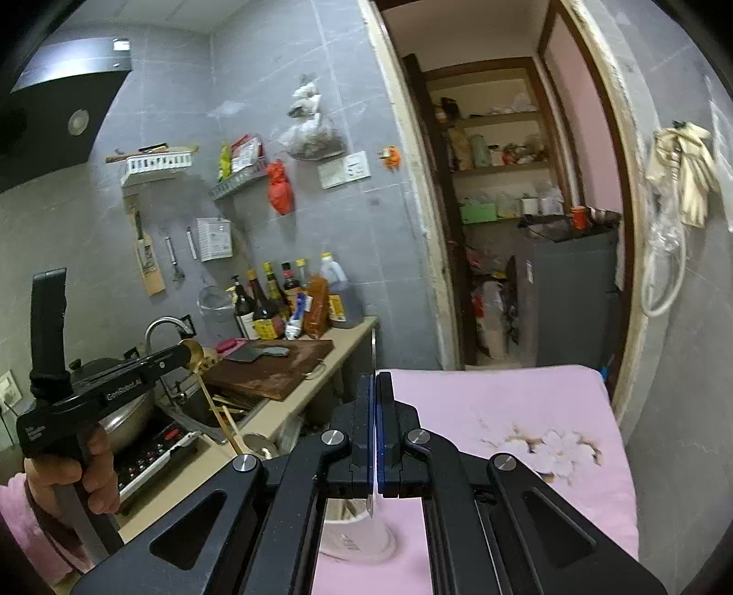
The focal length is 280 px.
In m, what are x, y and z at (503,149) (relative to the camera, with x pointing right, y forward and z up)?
(0.970, 1.619, 1.148)

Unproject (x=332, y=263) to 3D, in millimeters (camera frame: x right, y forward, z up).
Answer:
(-116, 895, 147)

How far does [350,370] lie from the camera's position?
1.10 meters

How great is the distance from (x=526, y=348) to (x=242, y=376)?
142.4cm

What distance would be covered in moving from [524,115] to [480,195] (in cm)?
74.9

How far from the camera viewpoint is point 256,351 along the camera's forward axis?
0.83 metres

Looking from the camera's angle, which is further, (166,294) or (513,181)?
(513,181)

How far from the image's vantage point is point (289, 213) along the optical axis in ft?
3.14

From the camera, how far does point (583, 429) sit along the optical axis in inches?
12.68

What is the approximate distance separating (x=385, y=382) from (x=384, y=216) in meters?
0.79

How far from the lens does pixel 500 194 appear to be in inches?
70.77

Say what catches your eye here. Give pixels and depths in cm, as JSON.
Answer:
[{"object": "pink cloth", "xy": [504, 403], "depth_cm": 44.8}, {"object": "counter", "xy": [293, 408], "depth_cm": 57.8}, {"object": "white holder", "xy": [358, 540], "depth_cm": 21.7}, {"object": "gold spoon", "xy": [195, 356], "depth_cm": 21.3}]

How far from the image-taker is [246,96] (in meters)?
0.82

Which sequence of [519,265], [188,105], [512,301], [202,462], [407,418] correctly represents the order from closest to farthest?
[407,418]
[202,462]
[188,105]
[519,265]
[512,301]

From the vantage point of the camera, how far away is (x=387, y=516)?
0.30 meters

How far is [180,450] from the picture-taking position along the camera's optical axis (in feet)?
1.36

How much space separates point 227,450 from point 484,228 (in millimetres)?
1990

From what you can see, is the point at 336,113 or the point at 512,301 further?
the point at 512,301
